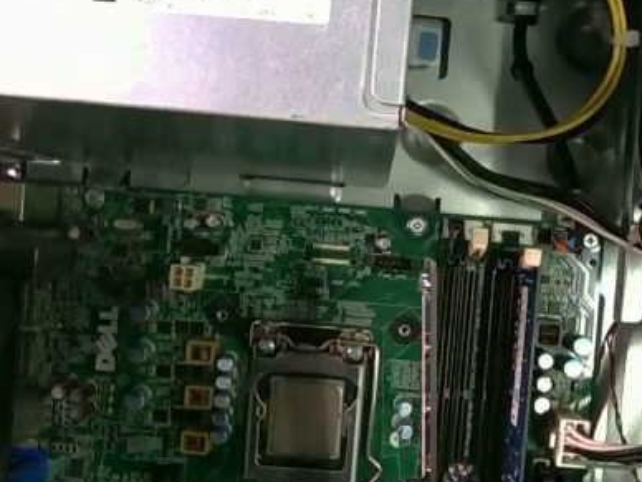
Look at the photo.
(1) Pick the farther one: the spot at pixel 53,7 or the spot at pixel 315,290.
Solution: the spot at pixel 315,290
(2) Depth-wise, the spot at pixel 300,265 or the spot at pixel 113,2: which comes first?
Solution: the spot at pixel 113,2
(3) how far away is the spot at pixel 28,476 from the camera in this shot
Solution: 27.0 cm
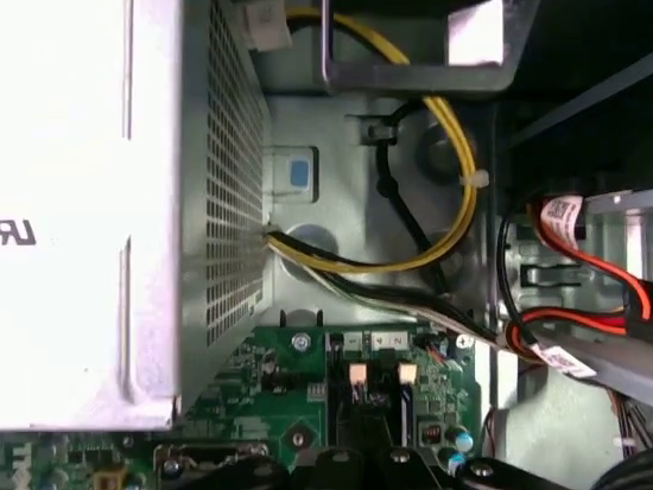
(4) Pick the farther one: the spot at pixel 439,91 or the spot at pixel 235,446.
Solution: the spot at pixel 235,446
(5) Depth-wise, the spot at pixel 121,243 or the spot at pixel 217,409: which comes first?
Solution: the spot at pixel 121,243
(6) how far away is the spot at pixel 30,150 from the camera in this shot
Solution: 6.9 cm
